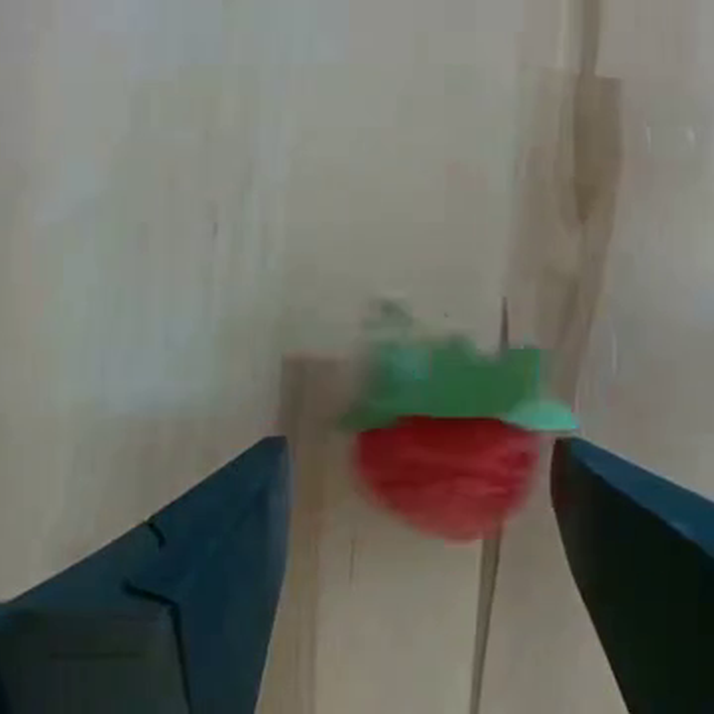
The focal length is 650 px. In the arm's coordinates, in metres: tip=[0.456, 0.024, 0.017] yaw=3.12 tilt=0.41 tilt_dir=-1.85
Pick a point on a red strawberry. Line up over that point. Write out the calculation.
Red strawberry: at (445, 455)
Where the gripper would land: (430, 457)
Offset right in the image ≈ 0.002 m
Offset up in the image ≈ 0.000 m
Image right, in the arm's axes = (cos(yaw), sin(yaw)) = (cos(3.12), sin(3.12)) = (-1.000, 0.022)
Image up, in the arm's axes = (-sin(yaw), cos(yaw)) = (-0.022, -1.000)
Move = offset right × image right + offset up × image up = 0.002 × (-1.000, 0.022) + 0.000 × (-0.022, -1.000) = (-0.002, 0.000) m
New position = tip + move = (0.456, 0.024) + (-0.002, 0.000) = (0.454, 0.024) m
Distance to move = √((-0.002)² + 0.000²) = 0.002 m
Lined up to begin with (within 0.02 m)? 0.002 < 0.02, so yes
